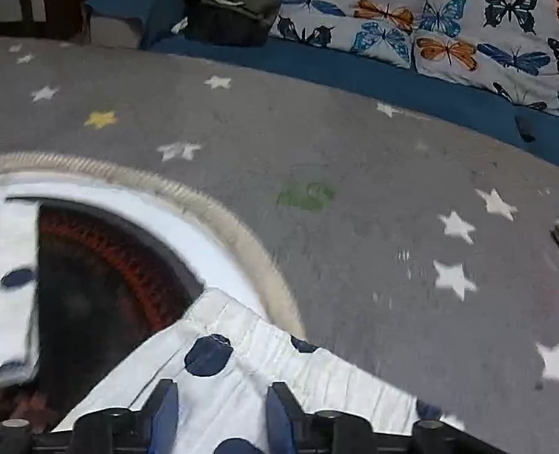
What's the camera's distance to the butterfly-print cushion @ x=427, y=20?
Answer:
56 inches
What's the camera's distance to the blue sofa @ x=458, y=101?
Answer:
50 inches
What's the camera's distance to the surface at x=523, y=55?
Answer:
53 inches
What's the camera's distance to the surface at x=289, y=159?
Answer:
11 inches
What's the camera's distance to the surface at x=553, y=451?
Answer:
6 inches
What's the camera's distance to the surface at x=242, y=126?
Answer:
12 inches
